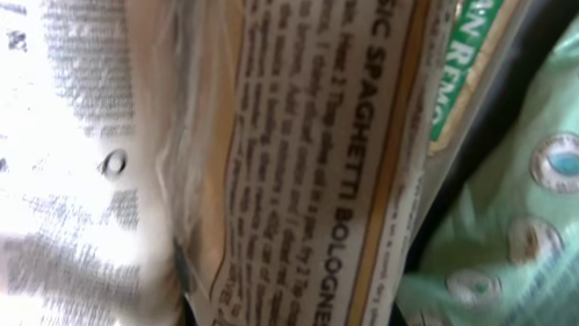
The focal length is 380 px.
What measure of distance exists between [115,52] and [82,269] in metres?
0.06

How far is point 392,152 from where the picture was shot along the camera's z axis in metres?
0.05

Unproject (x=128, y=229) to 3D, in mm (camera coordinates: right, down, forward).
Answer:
(-42, 17, 98)

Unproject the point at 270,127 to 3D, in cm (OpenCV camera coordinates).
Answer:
(-0.3, -0.5, 5.4)

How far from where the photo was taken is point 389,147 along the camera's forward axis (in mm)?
52

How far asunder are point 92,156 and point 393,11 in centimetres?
7.5

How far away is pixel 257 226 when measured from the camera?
59 millimetres

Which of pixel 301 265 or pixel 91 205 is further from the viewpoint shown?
pixel 91 205

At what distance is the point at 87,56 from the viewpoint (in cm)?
8.1

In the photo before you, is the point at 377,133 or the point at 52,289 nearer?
the point at 377,133

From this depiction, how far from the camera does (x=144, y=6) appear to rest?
8.1 cm

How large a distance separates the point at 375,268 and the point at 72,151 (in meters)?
0.07

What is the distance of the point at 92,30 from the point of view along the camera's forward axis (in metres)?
0.08

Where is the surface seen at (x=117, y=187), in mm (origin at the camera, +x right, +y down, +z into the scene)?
(-42, 6, 93)

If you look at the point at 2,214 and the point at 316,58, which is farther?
the point at 2,214

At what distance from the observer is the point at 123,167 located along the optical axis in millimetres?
91

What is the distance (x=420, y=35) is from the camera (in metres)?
0.05

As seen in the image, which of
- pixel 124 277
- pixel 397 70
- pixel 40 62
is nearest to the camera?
pixel 397 70

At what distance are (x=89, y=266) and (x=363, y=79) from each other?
9.1 cm

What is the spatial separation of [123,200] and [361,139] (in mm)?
68

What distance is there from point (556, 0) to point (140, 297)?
136 millimetres

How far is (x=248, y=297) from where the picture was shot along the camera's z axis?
0.202 feet

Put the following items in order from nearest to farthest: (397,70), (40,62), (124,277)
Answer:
(397,70) → (40,62) → (124,277)
